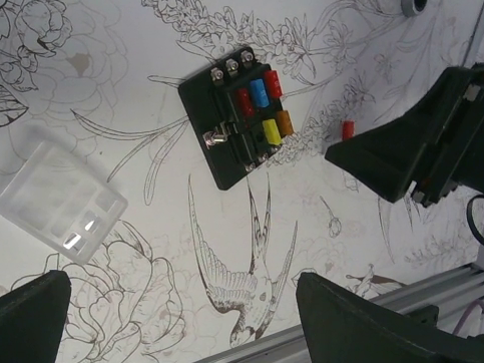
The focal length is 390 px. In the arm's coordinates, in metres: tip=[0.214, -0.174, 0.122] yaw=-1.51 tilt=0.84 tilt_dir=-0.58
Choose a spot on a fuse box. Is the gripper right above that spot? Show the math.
Fuse box: at (240, 122)
Where the gripper would land: (78, 228)
Error right in the image ≈ 0.119 m
Error up in the image ≈ 0.062 m
Image right, in the arm's axes = (cos(yaw), sin(yaw)) = (cos(-1.51), sin(-1.51)) = (0.061, -0.998)
Image up, in the arm's axes = (-sin(yaw), cos(yaw)) = (0.998, 0.061)
Move = error right × image right + error up × image up = 0.119 × (0.061, -0.998) + 0.062 × (0.998, 0.061) = (0.069, -0.115) m
Goal = tip + move = (0.214, -0.174) + (0.069, -0.115) = (0.283, -0.289) m
Distance to move = √(0.069² + (-0.115)²) = 0.134 m
Lined up (within 0.02 m)? 0.134 ≥ 0.02, so no
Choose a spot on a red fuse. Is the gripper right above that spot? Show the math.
Red fuse: at (272, 82)
Where the gripper would land: (78, 228)
Error right in the image ≈ 0.140 m
Error up in the image ≈ 0.090 m
Image right, in the arm's axes = (cos(yaw), sin(yaw)) = (cos(-1.51), sin(-1.51)) = (0.061, -0.998)
Image up, in the arm's axes = (-sin(yaw), cos(yaw)) = (0.998, 0.061)
Move = error right × image right + error up × image up = 0.140 × (0.061, -0.998) + 0.090 × (0.998, 0.061) = (0.098, -0.134) m
Goal = tip + move = (0.214, -0.174) + (0.098, -0.134) = (0.312, -0.308) m
Distance to move = √(0.098² + (-0.134)²) = 0.166 m
Lined up (within 0.02 m)? 0.166 ≥ 0.02, so no
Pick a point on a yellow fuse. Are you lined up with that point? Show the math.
Yellow fuse: at (270, 125)
Where the gripper would land: (78, 228)
Error right in the image ≈ 0.140 m
Error up in the image ≈ 0.060 m
Image right, in the arm's axes = (cos(yaw), sin(yaw)) = (cos(-1.51), sin(-1.51)) = (0.061, -0.998)
Image up, in the arm's axes = (-sin(yaw), cos(yaw)) = (0.998, 0.061)
Move = error right × image right + error up × image up = 0.140 × (0.061, -0.998) + 0.060 × (0.998, 0.061) = (0.068, -0.136) m
Goal = tip + move = (0.214, -0.174) + (0.068, -0.136) = (0.282, -0.310) m
Distance to move = √(0.068² + (-0.136)²) = 0.152 m
Lined up (within 0.02 m)? 0.152 ≥ 0.02, so no
